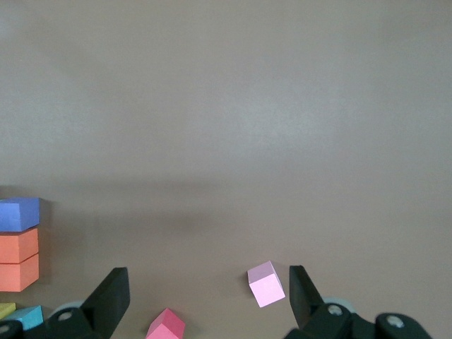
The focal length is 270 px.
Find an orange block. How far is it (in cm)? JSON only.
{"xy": [18, 245], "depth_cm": 57.4}
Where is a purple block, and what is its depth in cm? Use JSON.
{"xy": [19, 212], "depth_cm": 56.9}
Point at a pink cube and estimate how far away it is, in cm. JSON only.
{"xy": [264, 282], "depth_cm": 58.5}
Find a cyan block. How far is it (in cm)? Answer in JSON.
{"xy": [30, 316], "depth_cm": 62.4}
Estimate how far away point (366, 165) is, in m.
0.619
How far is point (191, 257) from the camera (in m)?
0.641
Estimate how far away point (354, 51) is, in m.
0.597
